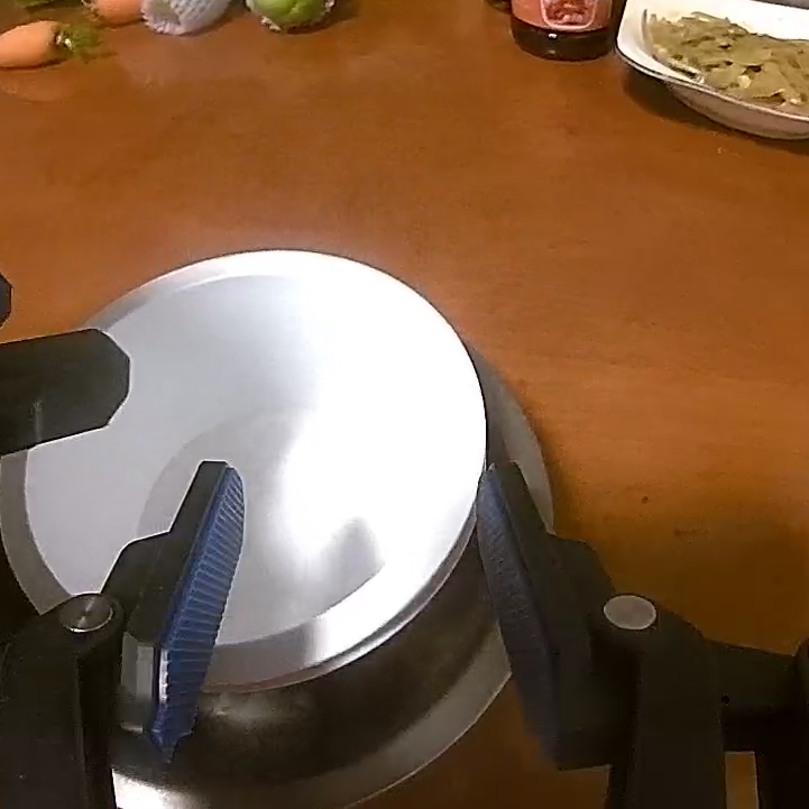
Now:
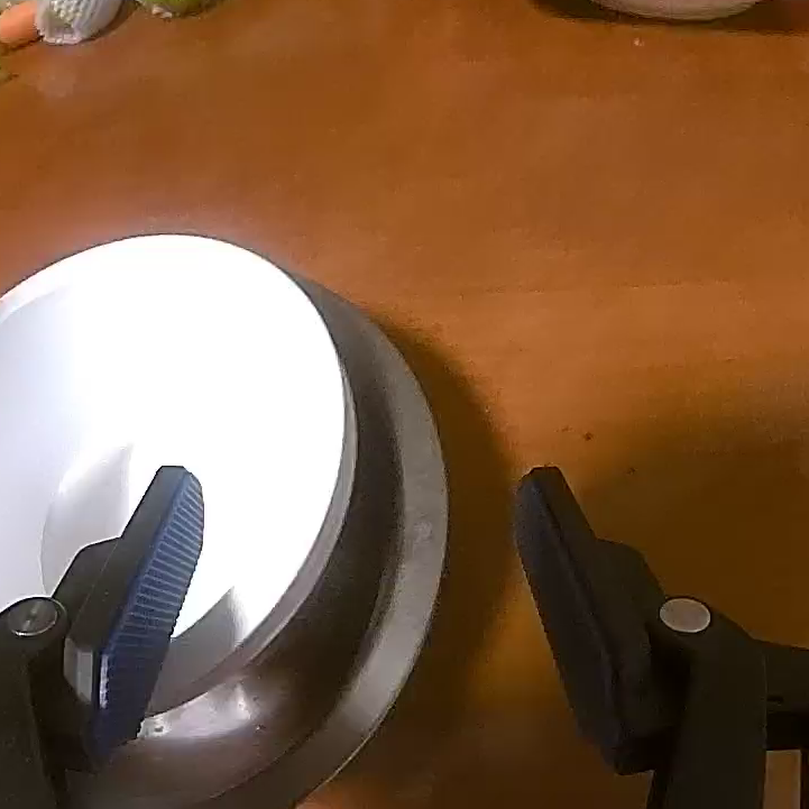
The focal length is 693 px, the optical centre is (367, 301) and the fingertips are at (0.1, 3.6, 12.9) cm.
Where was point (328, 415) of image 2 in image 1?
[471, 457]
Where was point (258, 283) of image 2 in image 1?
[415, 318]
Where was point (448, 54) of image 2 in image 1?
[548, 124]
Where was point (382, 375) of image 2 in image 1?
[505, 424]
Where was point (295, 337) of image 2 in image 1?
[446, 377]
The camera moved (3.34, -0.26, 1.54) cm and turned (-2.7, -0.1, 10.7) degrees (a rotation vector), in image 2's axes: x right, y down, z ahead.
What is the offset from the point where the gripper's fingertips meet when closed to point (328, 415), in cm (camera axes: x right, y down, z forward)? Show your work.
In image 1: (471, 457)
Lens distortion: small
With the camera's turn undone = (471, 457) rotated by (2.7, 0.1, -10.7) degrees = (495, 401)
Shift in x = 495 - 328 = 167 px
Pixels from centre = 495 - 367 = 128 px
Depth = (focal length * move right - pixels from centre * move ahead) / shift = (693 * 3.34 - 128 * 1.54) / 167 = (2314.62 - 197.12) / 167 = 2117.5 / 167 = 12.7 cm
Right of the camera = (x - centre x) * depth / focal length = (328 - 367) * 12.7 / 693 = -0.7 cm
Down from the camera = (y - centre y) * depth / focal length = (415 - 301) * 12.7 / 693 = 2.1 cm
From the fingertips = (right, down, depth) - fingertips = (-0.7, 2.1, 12.7) - (0.1, 3.6, 12.9) = (-0.8, -1.5, -0.2) cm
Is that point where the fingertips would close? maybe
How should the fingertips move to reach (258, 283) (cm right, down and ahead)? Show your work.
In image 1: (415, 318)
Lens distortion: small
With the camera's turn undone = (415, 318) rotated by (2.7, 0.1, -10.7) degrees = (416, 276)
Shift in x = 416 - 258 = 158 px
Pixels from centre = 416 - 367 = 49 px
Depth = (focal length * move right - pixels from centre * move ahead) / shift = (693 * 3.34 - 49 * 1.54) / 158 = (2314.62 - 75.46) / 158 = 2239.16 / 158 = 14.2 cm
Right of the camera = (x - centre x) * depth / focal length = (258 - 367) * 14.2 / 693 = -2.2 cm
Down from the camera = (y - centre y) * depth / focal length = (283 - 301) * 14.2 / 693 = -0.4 cm
From the fingertips = (right, down, depth) - fingertips = (-2.2, -0.4, 14.2) - (0.1, 3.6, 12.9) = (-2.3, -4.0, 1.3) cm
Is that point where the fingertips would close? no
